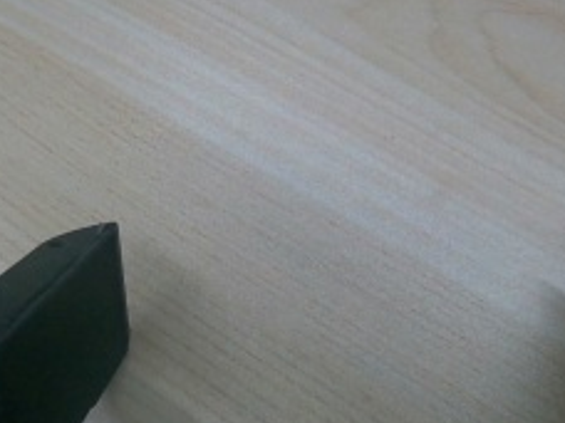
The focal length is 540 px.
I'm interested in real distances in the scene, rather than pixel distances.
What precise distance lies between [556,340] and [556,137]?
46 millimetres

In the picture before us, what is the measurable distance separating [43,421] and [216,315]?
3.9 cm

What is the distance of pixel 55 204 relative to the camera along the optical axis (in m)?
0.113

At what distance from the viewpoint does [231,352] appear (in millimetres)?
96

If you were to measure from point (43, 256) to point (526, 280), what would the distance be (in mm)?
83

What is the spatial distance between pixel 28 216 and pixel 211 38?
0.059m

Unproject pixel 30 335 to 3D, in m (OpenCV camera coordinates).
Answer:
(-0.028, 0.014, 0.063)

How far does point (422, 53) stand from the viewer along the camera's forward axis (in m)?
0.127

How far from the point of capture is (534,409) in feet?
0.292

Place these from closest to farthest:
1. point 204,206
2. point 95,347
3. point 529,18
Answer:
point 95,347 < point 204,206 < point 529,18

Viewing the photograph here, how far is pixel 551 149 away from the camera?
0.371 ft

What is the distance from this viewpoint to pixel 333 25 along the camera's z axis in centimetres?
13.3

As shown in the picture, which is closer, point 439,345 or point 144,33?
point 439,345

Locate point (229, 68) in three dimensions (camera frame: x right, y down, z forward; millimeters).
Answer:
(-12, -34, 128)

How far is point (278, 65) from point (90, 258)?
7.1 centimetres

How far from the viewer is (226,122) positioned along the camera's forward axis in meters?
0.120

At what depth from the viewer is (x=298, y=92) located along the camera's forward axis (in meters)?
0.123

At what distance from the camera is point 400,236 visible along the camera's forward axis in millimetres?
105

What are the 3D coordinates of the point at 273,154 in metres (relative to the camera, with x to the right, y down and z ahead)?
(-0.002, -0.012, 0.116)

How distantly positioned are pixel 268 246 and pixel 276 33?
2.25 inches

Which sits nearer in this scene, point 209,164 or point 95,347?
point 95,347

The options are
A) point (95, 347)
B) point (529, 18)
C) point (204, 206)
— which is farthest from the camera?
point (529, 18)

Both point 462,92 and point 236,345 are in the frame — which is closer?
point 236,345
